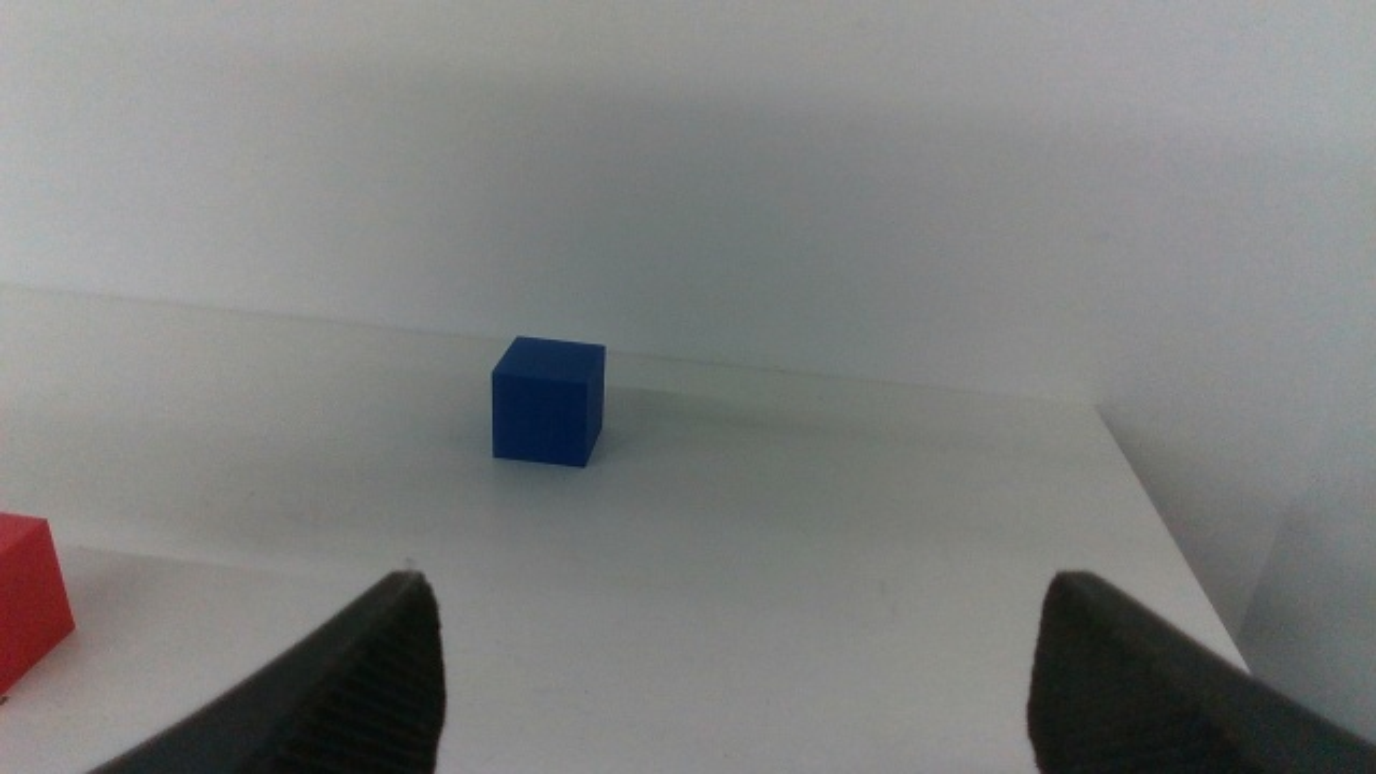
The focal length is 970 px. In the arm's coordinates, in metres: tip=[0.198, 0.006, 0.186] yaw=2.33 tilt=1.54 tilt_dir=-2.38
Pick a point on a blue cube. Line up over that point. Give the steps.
Blue cube: pixel (549, 403)
Spot straight below the gripper: below the image
Offset right in the image ≈ -0.072 m
Offset up in the image ≈ 0.362 m
Image right, in the arm's axes = (cos(yaw), sin(yaw)) = (cos(2.33), sin(2.33)) = (-0.688, 0.725)
Image up, in the arm's axes = (-sin(yaw), cos(yaw)) = (-0.725, -0.688)
Move = offset right × image right + offset up × image up = -0.072 × (-0.688, 0.725) + 0.362 × (-0.725, -0.688) = (-0.213, -0.301) m
Goal = tip + move = (0.198, 0.006) + (-0.213, -0.301) = (-0.015, -0.295) m
Distance to move = √((-0.213)² + (-0.301)²) = 0.369 m
Lined up already (within 0.02 m)? 0.369 ≥ 0.02, so no
